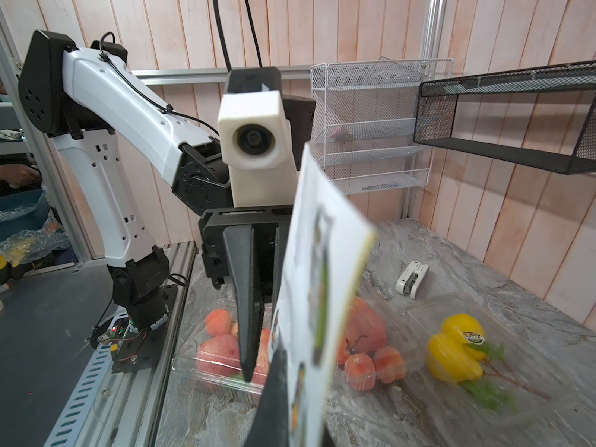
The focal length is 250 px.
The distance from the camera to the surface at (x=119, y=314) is 51 cm.
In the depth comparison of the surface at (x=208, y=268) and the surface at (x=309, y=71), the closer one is the surface at (x=208, y=268).
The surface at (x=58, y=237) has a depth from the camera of 65 cm.
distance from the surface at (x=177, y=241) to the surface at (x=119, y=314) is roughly 29 cm
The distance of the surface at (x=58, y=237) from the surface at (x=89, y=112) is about 51 cm.
